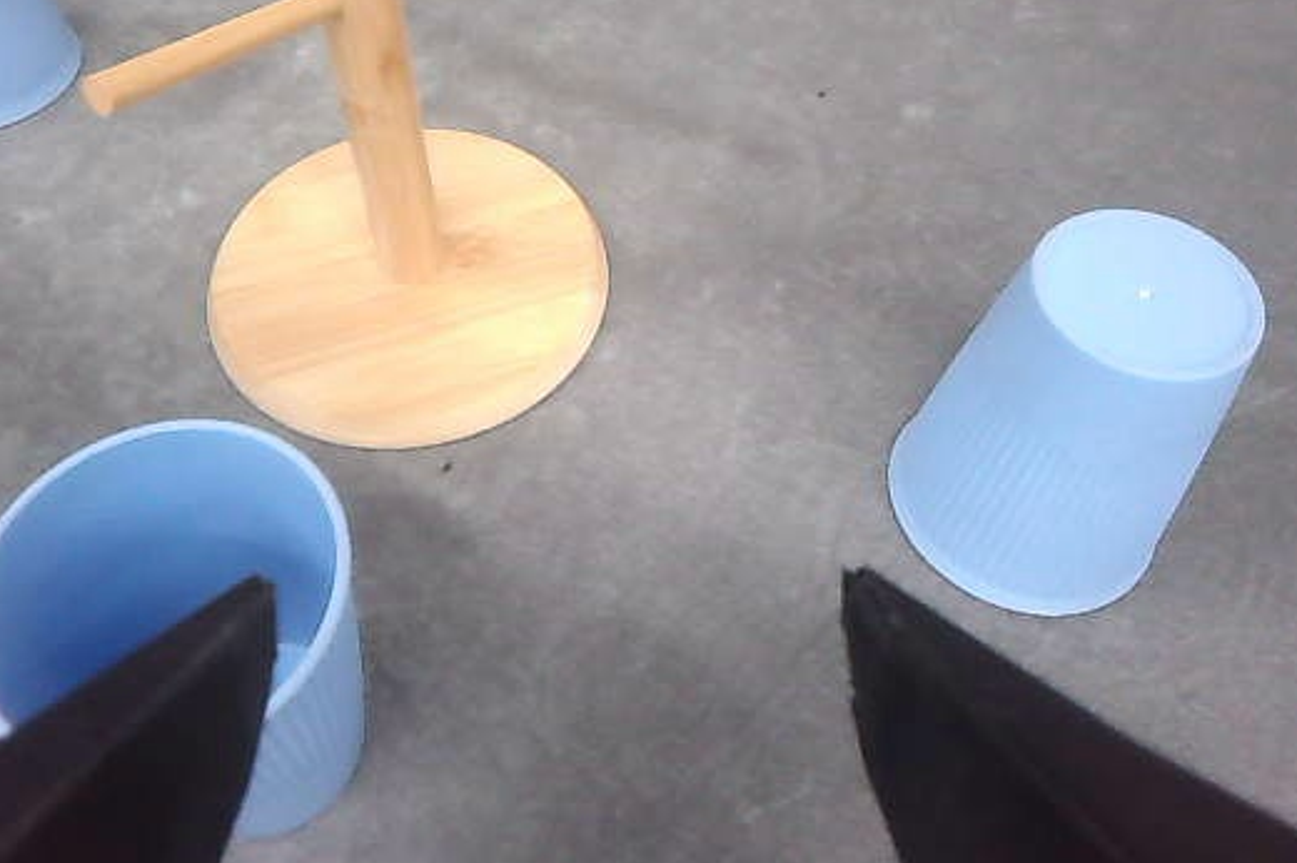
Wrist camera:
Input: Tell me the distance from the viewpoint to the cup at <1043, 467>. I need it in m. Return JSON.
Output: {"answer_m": 0.309}
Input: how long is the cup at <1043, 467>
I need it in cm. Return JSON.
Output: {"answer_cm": 12.8}
